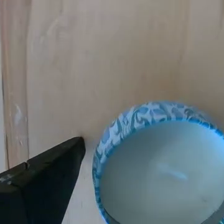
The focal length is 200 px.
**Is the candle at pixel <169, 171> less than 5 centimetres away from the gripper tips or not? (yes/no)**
Yes.

